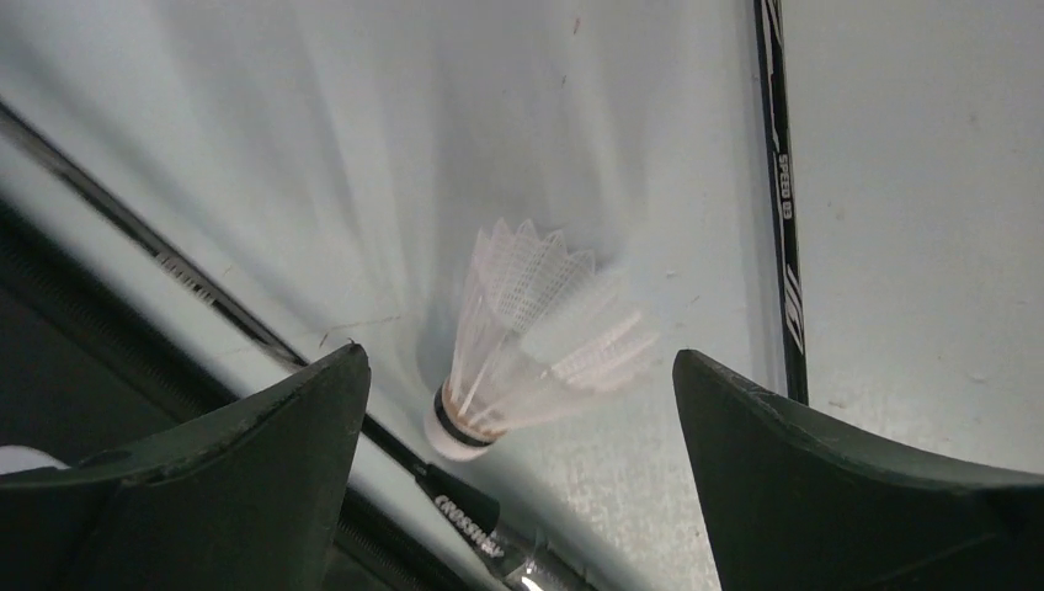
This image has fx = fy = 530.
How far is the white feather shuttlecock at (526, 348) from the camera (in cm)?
19.3
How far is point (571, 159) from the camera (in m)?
0.16
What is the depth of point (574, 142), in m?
0.16
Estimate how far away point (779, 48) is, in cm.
14.5
